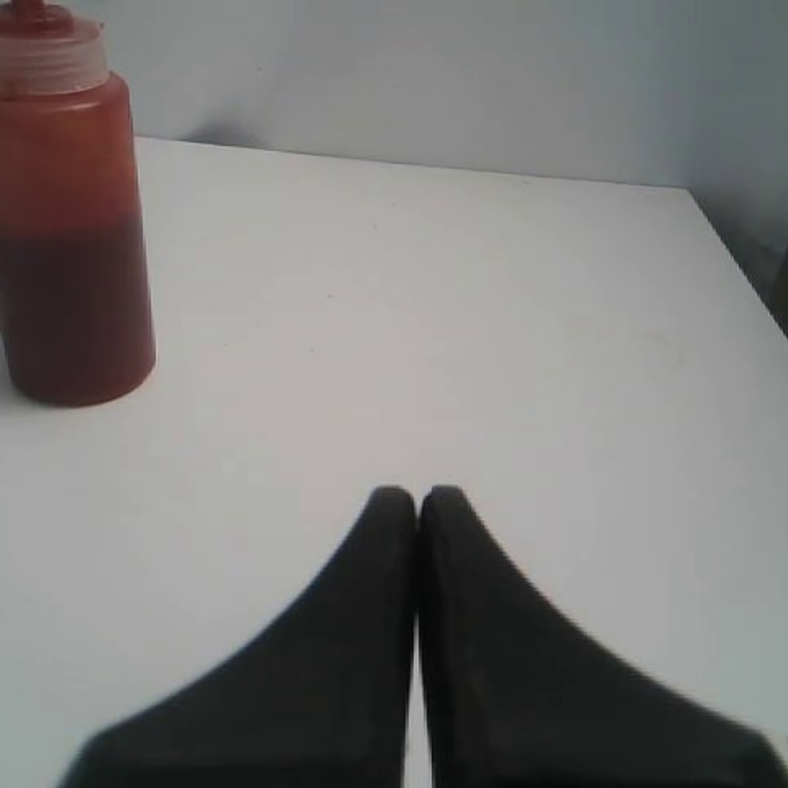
Is the bottle at column 41, row 115 leftward or rightward of the gripper? Left
My camera shows the bottle at column 41, row 115; should I move up or down in this frame to point straight at it? Up
How far forward, along the gripper's axis, is the bottle at column 41, row 115 from the tips of the jaws (centimetres)? Around 25.5cm
